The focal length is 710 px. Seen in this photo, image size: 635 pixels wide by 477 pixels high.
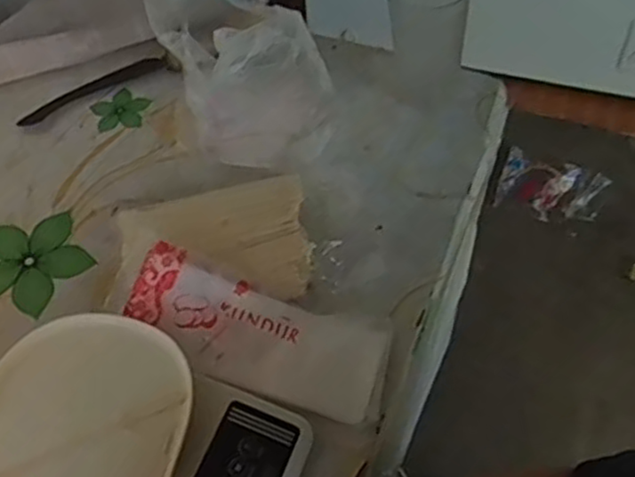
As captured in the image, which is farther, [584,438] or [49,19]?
[584,438]

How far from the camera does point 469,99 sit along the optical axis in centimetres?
71.1

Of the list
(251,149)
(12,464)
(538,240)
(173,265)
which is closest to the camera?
(12,464)

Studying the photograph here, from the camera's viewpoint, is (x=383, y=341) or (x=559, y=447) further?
(x=559, y=447)

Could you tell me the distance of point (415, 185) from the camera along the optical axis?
0.66 metres

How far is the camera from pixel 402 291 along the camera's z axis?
0.59m

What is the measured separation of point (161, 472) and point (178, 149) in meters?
0.32

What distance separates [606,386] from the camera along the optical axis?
51.55 inches

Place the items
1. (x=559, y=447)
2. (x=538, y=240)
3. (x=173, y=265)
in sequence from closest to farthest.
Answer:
1. (x=173, y=265)
2. (x=559, y=447)
3. (x=538, y=240)

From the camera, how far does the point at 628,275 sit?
1392 millimetres

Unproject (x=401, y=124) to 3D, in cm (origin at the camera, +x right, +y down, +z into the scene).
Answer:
(8.3, -11.3, 69.5)

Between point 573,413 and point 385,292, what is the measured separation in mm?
875

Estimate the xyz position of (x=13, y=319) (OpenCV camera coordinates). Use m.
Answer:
(-0.254, 0.068, 0.593)

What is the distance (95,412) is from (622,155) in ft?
4.01

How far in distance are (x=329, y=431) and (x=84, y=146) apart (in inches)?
15.04

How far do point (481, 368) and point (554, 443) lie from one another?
0.596ft

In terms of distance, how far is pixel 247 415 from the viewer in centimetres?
52.1

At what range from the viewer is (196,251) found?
0.58 metres

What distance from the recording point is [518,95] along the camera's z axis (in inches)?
57.48

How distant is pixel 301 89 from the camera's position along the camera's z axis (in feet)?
2.06

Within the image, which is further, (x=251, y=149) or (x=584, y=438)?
(x=584, y=438)

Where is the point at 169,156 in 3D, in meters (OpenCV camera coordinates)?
(-0.145, -0.081, 0.692)

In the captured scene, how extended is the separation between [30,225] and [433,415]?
2.890ft
